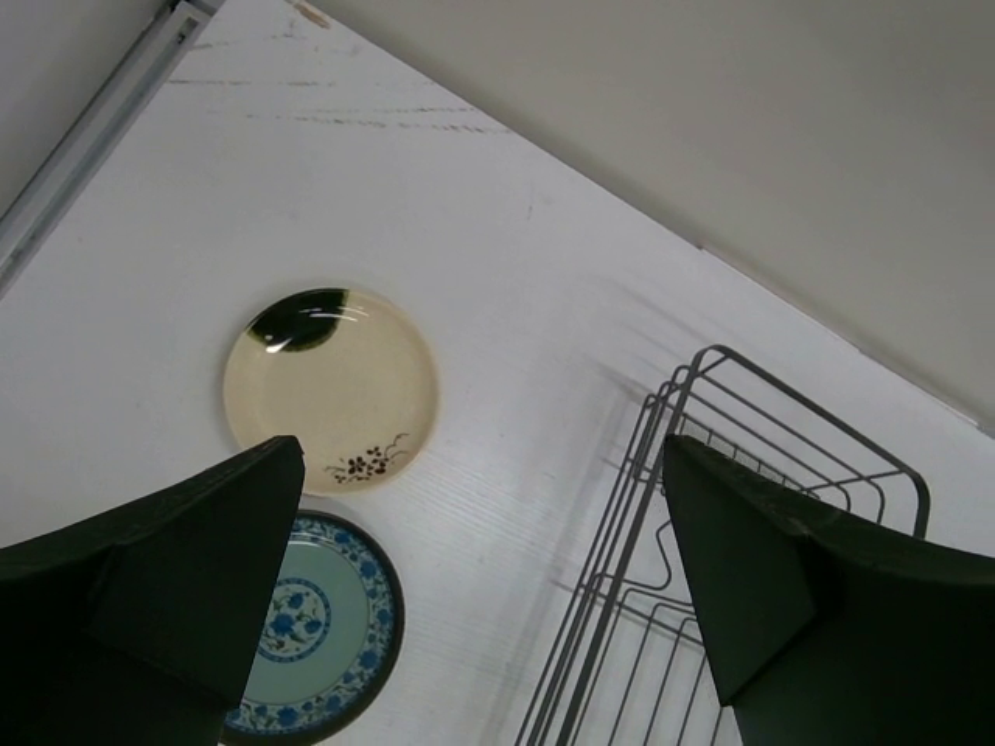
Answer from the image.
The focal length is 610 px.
Which side of the image, left or right, is farther from the cream plate at <330, 369>?
right
With sorted(objs, key=lambda o: -o.x), would the blue-patterned plate at <330, 644> appear before or after a detection at the image's centre column?
after
Which side edge of the image, right or left, would the cream plate at <330, 369> reach if pushed sideways along the longest route out?
right
